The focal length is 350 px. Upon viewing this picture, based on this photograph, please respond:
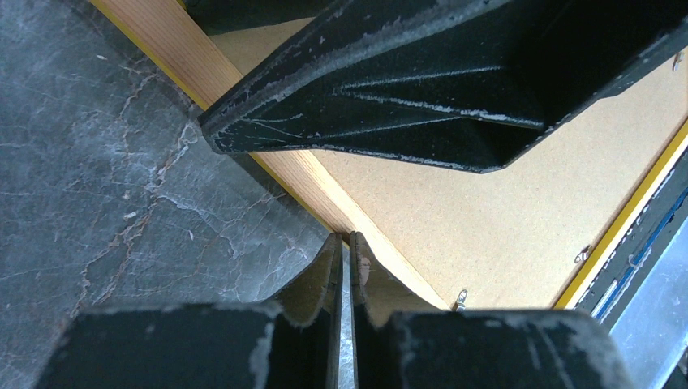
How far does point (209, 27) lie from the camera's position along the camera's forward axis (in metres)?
0.11

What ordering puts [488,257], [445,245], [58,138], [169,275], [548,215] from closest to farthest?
[58,138] → [169,275] → [445,245] → [488,257] → [548,215]

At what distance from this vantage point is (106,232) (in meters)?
0.12

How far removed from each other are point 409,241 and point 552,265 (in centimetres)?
16.5

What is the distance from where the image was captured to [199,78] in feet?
0.35

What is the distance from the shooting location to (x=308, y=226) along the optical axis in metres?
0.16

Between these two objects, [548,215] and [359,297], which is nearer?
[359,297]

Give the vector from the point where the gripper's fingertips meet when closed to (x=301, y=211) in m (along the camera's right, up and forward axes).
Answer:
(-0.019, 0.012, 0.006)

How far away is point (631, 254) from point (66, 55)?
0.51 metres

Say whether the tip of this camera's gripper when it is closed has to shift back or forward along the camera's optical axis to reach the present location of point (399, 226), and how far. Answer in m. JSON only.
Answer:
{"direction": "forward", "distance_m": 0.027}

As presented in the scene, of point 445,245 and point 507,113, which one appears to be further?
point 445,245

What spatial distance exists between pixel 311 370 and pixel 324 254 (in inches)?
2.35

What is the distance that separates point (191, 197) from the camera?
129mm

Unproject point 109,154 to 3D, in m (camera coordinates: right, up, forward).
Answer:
(-0.078, 0.013, 0.112)

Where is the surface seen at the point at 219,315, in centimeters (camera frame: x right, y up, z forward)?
(-1.2, -1.1, 3.3)

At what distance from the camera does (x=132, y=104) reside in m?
0.11

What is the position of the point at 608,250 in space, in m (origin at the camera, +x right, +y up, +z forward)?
(0.233, -0.049, 0.311)

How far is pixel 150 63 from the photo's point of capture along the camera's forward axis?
11.1cm

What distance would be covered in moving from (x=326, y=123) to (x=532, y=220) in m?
0.21

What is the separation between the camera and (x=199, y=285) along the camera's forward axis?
14.1cm

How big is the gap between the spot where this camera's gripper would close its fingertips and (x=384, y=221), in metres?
0.03

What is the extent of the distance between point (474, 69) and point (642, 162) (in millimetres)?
334

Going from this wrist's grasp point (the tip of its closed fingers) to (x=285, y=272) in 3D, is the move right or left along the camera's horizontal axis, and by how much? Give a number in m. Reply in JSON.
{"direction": "left", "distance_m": 0.027}

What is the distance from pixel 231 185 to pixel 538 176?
196mm

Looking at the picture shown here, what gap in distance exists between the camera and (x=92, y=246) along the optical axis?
0.12m

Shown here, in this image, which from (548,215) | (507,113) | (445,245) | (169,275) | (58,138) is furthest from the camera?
(548,215)
